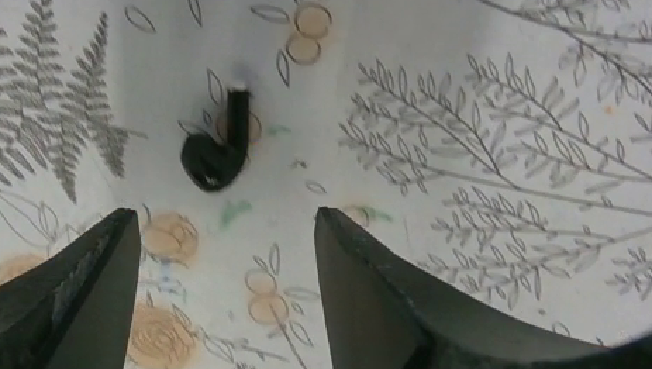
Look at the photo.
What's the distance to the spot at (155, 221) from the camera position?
approx. 187 millimeters

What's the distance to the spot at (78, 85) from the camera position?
approx. 171 millimeters

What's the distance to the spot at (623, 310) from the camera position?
approx. 190 millimeters

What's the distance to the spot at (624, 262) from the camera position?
approx. 185 millimeters

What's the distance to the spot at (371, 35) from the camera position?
approx. 163 millimeters

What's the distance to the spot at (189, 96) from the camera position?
approx. 171 millimeters

